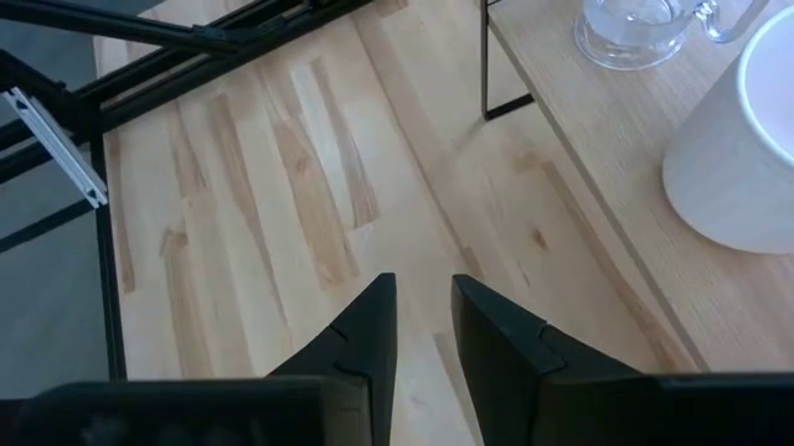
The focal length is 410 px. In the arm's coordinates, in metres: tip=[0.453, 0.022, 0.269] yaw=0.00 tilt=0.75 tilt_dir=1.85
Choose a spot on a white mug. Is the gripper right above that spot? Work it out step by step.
White mug: at (728, 156)
Where the gripper would land: (484, 348)
Gap right in the image ≈ 0.112 m
Gap up in the image ≈ 0.060 m
Image right, in the arm's axes = (cos(yaw), sin(yaw)) = (cos(0.00), sin(0.00)) = (1.000, 0.000)
Image up, in the arm's axes = (-sin(yaw), cos(yaw)) = (0.000, 1.000)
Move = gap right · image right + gap up · image up = 0.112 · (1.000, 0.000) + 0.060 · (0.000, 1.000) = (0.112, 0.060) m
Target = tip + move = (0.453, 0.022) + (0.112, 0.060) = (0.565, 0.082) m
Length of the move = √(0.112² + 0.060²) = 0.127 m
Lined up (within 0.02 m)? 0.127 ≥ 0.02, so no
